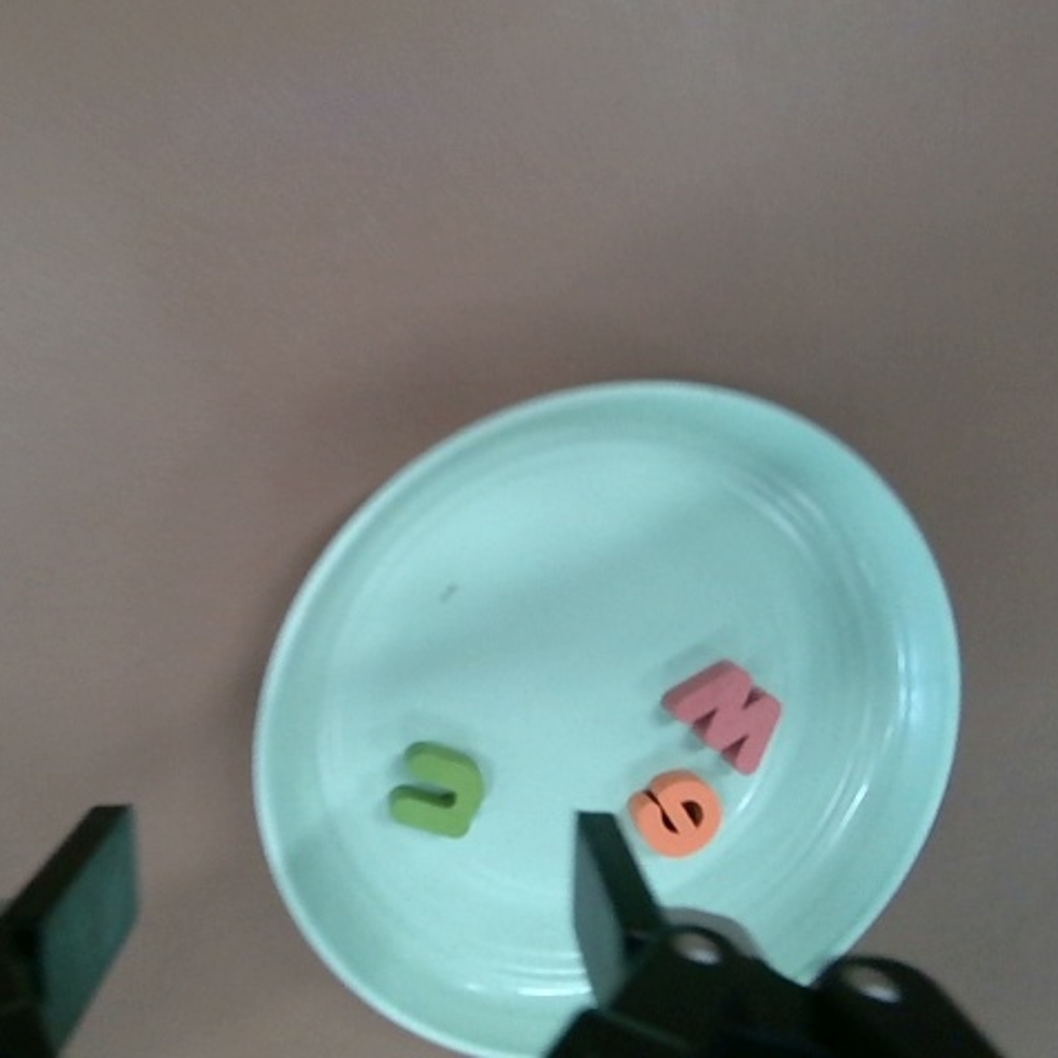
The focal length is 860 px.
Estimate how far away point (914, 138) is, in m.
0.236
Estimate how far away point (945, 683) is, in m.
0.243
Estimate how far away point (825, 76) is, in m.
0.230
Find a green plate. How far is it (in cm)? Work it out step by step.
Location: (616, 536)
Edge pixels: (257, 804), (951, 610)
Size in the image = sqrt((951 - 257)^2 + (804 - 610)^2) = 721 px
Real size: about 19.6 cm
Distance = focal length * real size / size in the image = 860 * 19.6 / 721 = 23.4 cm
